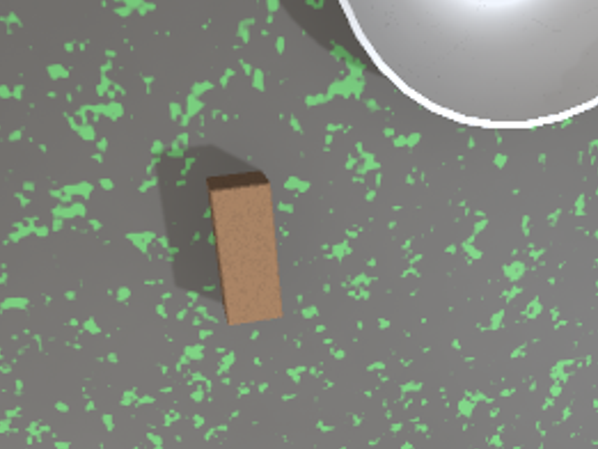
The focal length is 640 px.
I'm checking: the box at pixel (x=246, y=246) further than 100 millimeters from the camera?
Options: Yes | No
Yes
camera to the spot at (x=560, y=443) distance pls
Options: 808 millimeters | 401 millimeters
401 millimeters
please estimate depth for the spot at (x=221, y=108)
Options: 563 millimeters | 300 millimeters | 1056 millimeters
300 millimeters
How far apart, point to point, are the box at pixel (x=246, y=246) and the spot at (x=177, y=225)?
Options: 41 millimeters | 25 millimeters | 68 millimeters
41 millimeters
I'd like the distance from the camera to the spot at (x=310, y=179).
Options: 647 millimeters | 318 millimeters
318 millimeters
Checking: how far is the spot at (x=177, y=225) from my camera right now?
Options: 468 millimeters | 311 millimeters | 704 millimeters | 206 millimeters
311 millimeters
